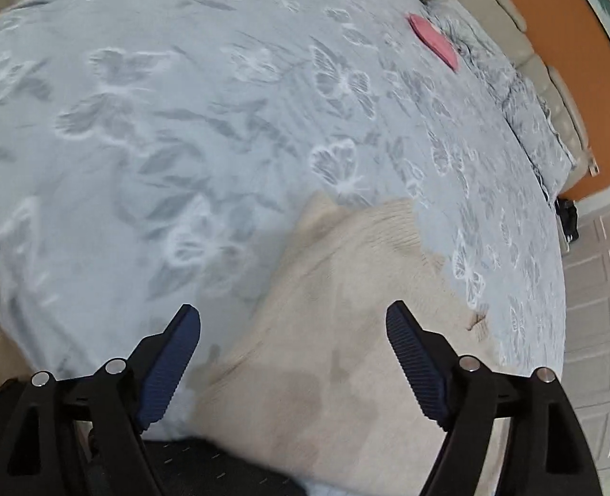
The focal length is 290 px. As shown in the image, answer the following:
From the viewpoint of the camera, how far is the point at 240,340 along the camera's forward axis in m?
0.203

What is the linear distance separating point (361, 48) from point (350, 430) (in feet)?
1.870

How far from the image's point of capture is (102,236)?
166mm

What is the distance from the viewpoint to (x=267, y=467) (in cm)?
18.3

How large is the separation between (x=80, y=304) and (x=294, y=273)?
0.547ft

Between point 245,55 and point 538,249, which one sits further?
point 538,249

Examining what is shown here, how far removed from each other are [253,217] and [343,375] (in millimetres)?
158

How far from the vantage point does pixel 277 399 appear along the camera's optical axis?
0.668ft

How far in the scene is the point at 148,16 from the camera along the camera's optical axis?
0.715 ft

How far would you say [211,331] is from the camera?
0.194 meters

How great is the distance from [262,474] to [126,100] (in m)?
0.321

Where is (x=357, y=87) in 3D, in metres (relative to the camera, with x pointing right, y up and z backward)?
(0.079, 0.233, -0.379)

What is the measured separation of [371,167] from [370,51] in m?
0.299

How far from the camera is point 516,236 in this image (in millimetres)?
634

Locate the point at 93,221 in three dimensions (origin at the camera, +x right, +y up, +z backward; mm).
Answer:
(-146, 16, -164)

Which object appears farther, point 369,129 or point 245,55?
point 369,129

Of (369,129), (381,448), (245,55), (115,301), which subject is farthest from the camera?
(369,129)

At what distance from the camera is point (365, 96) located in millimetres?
383

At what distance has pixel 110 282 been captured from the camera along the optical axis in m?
0.163

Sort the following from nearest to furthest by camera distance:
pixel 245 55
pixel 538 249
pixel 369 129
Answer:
pixel 245 55 → pixel 369 129 → pixel 538 249

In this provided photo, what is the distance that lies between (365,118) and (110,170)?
1.044ft

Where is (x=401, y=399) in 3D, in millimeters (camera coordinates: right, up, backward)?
(103, -163, -271)

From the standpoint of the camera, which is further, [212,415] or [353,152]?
[353,152]
